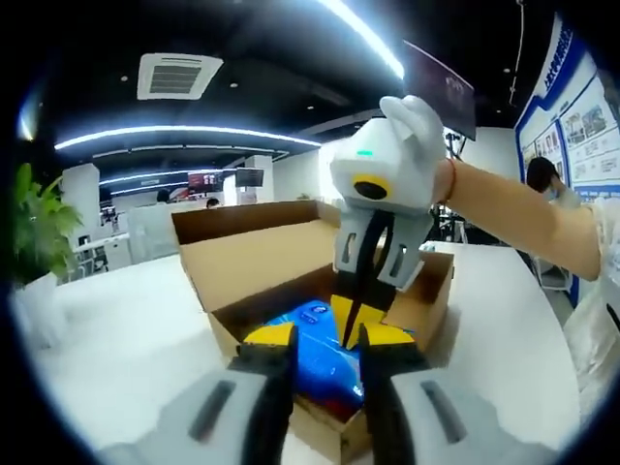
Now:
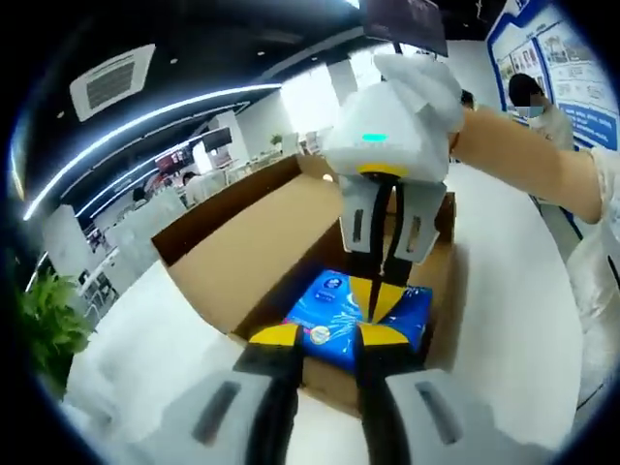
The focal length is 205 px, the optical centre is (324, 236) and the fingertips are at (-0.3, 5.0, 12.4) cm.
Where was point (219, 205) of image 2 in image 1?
[236, 218]
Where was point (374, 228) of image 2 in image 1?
[363, 252]
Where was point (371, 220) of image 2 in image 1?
[361, 244]
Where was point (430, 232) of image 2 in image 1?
[414, 259]
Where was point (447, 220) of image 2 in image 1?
[440, 278]
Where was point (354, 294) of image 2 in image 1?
[333, 311]
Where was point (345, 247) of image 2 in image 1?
[334, 267]
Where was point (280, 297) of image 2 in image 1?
[267, 305]
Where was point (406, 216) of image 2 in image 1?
[393, 243]
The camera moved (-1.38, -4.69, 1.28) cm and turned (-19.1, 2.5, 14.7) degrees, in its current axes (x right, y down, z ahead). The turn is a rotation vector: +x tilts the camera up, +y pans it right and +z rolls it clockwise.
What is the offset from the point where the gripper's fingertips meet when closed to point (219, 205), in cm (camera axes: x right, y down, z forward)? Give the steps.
Match in image 1: (236, 218)
Lens distortion: too large to triangulate
Depth by eye ≈ 27.7 cm
Right of the camera ≈ -15.8 cm
Down from the camera ≈ -4.5 cm
From the fingertips = (right, down, depth) − fingertips = (-15.8, -4.5, 27.7) − (-0.3, 5.0, 12.4) = (-15.5, -9.5, 15.3) cm
Between the fingers? no
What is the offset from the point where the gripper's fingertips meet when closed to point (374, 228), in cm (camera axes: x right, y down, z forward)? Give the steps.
Match in image 1: (363, 252)
Lens distortion: small
Without the rotation = (363, 252) rotated by (19.1, -2.5, -14.7) degrees = (349, 174)
Shift in y = 174 − 228 = -54 px
Pixels from centre = 174 − 236 = -62 px
Depth = (focal length × move down − pixels from centre × move ahead) ÷ shift = (205 × (-4.69) − (-62) × 1.28) ÷ (-54) = (-961.45 − (-79.36)) ÷ (-54) = -882.09 ÷ (-54) = 16.3 cm
Right of the camera = (x − centre x) × depth ÷ focal length = (374 − 324) × 16.3 ÷ 205 = 4.0 cm
Down from the camera = (y − centre y) × depth ÷ focal length = (228 − 236) × 16.3 ÷ 205 = -0.6 cm
From the fingertips = (right, down, depth) − fingertips = (4.0, -0.6, 16.3) − (-0.3, 5.0, 12.4) = (4.3, -5.6, 3.9) cm
Between the fingers? no
